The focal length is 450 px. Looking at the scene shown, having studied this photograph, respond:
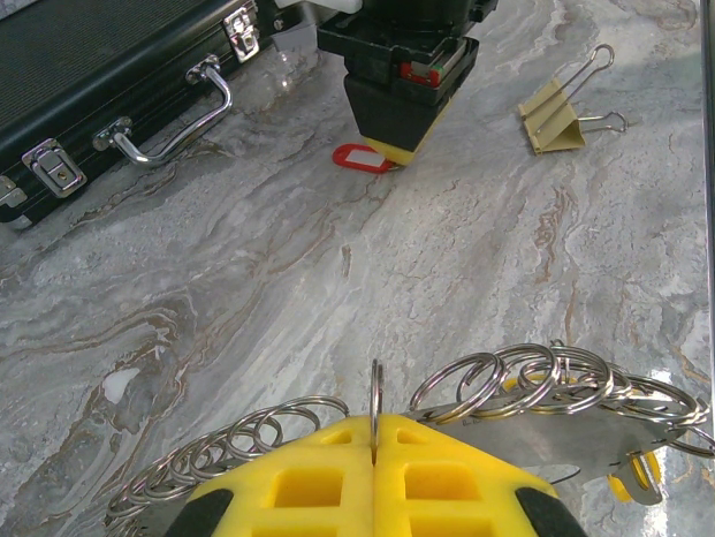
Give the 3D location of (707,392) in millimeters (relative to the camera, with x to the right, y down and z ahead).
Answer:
(161, 57, 202)

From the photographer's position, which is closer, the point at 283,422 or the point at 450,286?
the point at 283,422

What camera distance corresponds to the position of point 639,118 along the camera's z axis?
0.311 m

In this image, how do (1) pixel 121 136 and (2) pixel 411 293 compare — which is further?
(1) pixel 121 136

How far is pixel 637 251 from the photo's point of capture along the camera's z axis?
25.0 cm

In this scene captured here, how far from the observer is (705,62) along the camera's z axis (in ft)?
1.100

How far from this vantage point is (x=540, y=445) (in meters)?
0.128

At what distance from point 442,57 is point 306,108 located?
0.601ft

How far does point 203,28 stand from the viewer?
0.377 m

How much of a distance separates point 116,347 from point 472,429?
9.13 inches

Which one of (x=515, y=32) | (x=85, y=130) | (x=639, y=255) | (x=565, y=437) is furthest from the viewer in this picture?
(x=515, y=32)

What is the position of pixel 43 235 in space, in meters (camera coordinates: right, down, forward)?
(-0.236, -0.025, 0.340)

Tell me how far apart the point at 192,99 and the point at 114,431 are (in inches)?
11.28

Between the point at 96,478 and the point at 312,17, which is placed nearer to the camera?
the point at 96,478

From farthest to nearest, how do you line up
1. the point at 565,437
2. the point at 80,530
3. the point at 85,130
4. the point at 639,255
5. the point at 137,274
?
the point at 85,130 > the point at 137,274 > the point at 639,255 > the point at 80,530 > the point at 565,437

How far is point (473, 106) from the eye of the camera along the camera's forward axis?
0.347m

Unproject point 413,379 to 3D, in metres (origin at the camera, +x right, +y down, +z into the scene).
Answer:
(0.029, 0.056, 0.229)

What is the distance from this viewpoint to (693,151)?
286mm

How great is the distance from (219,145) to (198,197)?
5.8cm

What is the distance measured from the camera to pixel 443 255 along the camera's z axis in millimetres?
271

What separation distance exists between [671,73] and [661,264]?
18.3 cm

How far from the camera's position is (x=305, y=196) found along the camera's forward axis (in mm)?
319

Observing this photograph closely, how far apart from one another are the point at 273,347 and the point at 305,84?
25.4 cm
